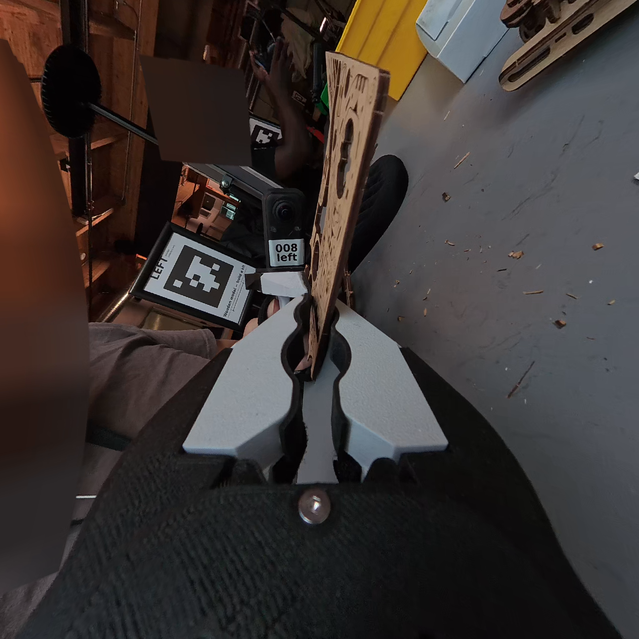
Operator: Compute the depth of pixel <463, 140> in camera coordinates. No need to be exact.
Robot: 20 centimetres.
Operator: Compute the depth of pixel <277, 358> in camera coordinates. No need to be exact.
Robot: 9 centimetres.
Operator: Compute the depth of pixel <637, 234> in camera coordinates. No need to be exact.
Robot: 9 centimetres.
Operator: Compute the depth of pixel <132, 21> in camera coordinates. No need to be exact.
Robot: 350 centimetres.
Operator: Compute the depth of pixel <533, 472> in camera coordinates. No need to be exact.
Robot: 9 centimetres.
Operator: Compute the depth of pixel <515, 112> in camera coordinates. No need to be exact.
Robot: 16 centimetres.
